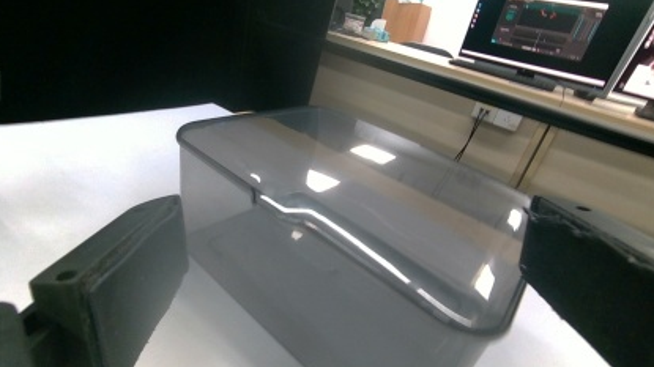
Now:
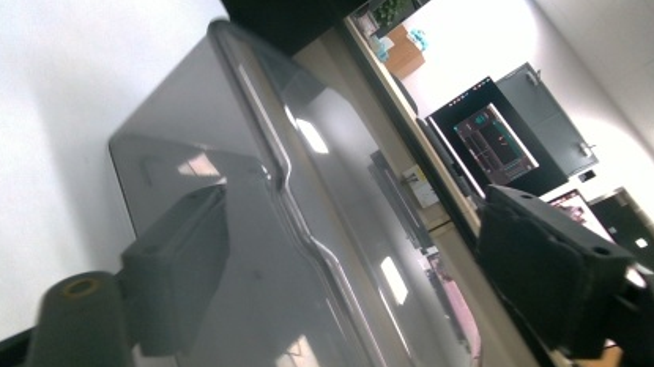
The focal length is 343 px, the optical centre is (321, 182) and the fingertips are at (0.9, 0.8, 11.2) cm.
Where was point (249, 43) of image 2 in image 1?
[213, 125]
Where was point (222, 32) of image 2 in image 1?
[184, 133]
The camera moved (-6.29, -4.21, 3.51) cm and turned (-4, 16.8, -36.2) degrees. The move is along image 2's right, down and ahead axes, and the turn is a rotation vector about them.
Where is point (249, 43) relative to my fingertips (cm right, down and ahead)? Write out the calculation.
In image 1: (213, 125)
Lens distortion: small
With the camera's turn undone = (213, 125) rotated by (4, -16.8, 36.2) degrees = (166, -2)
Parallax in x = 166 - 249 = -83 px
Pixels from centre = 166 - 321 = -155 px
Depth = (focal length · move right - pixels from centre · move ahead) / parallax = (343 · (-6.29) - (-155) · 3.51) / (-83) = (-2157.47 - (-544.05)) / (-83) = -1613.42 / (-83) = 19.4 cm
Right of the camera = (x - centre x) · depth / focal length = (249 - 321) · 19.4 / 343 = -4.1 cm
Down from the camera = (y - centre y) · depth / focal length = (43 - 182) · 19.4 / 343 = -7.9 cm
From the fingertips = (right, down, depth) - fingertips = (-4.1, -7.9, 19.4) - (0.9, 0.8, 11.2) = (-5.0, -8.7, 8.2) cm
Between the fingers? no
